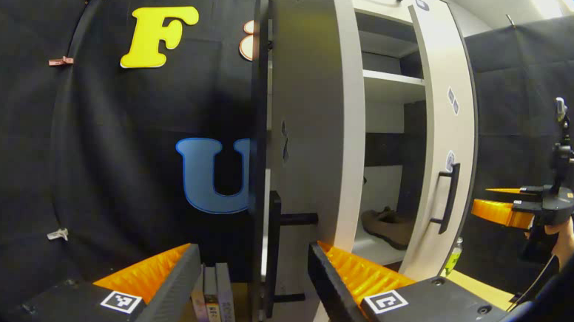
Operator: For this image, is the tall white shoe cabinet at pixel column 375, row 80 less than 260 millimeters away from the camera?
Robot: no
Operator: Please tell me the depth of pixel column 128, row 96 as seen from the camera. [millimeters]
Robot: approximately 702 millimeters
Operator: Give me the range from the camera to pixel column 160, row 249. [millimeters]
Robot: approximately 803 millimeters
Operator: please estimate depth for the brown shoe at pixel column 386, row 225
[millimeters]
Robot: approximately 567 millimeters
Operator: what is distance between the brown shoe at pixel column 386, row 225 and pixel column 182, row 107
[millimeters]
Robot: approximately 797 millimeters
